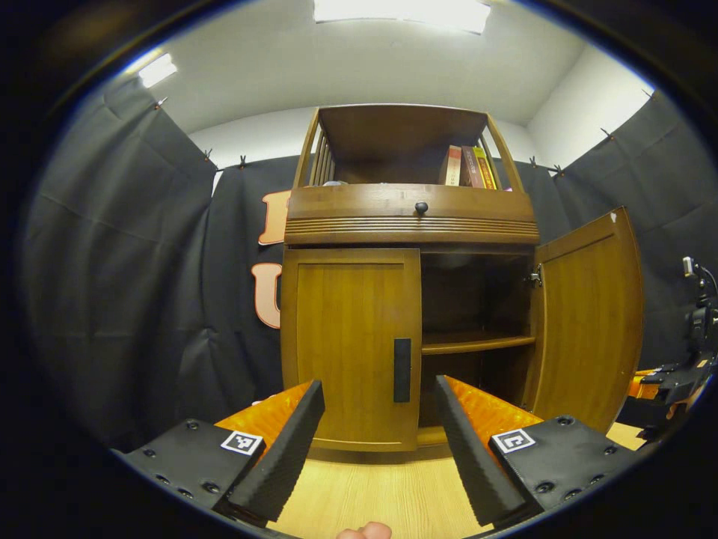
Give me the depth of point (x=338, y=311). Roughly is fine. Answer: approx. 0.47 meters
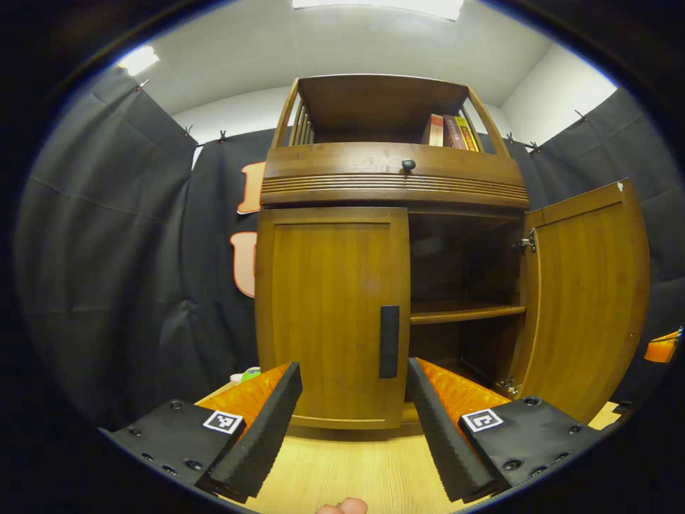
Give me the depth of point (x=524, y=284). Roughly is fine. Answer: approx. 0.37 meters
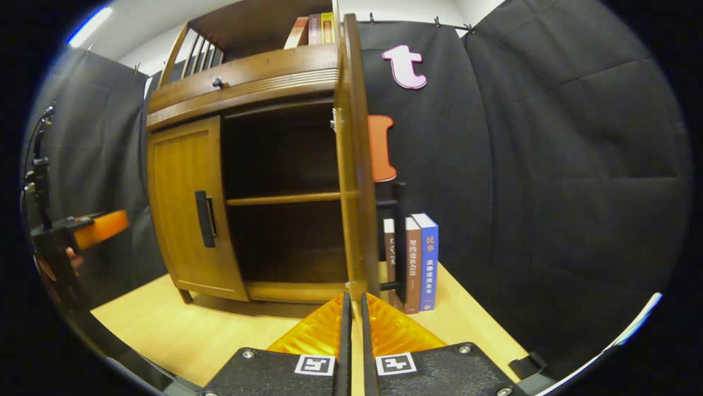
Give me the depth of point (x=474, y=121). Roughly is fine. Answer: approx. 0.89 meters
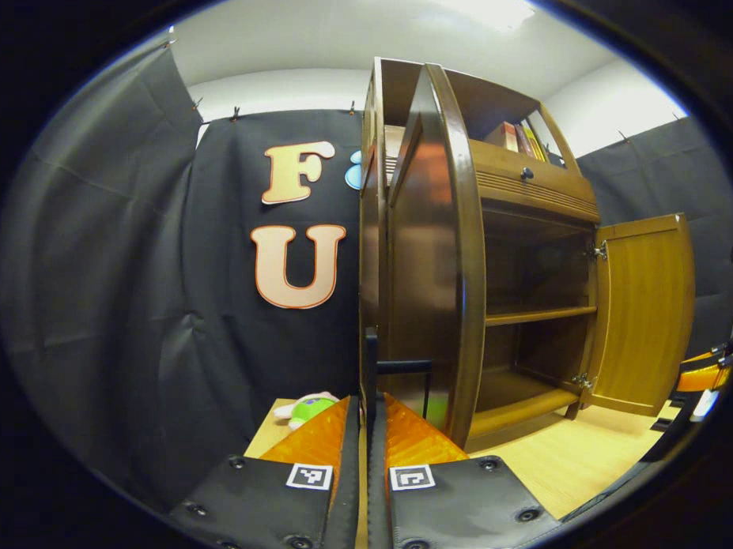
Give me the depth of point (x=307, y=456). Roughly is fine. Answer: approx. 0.07 meters
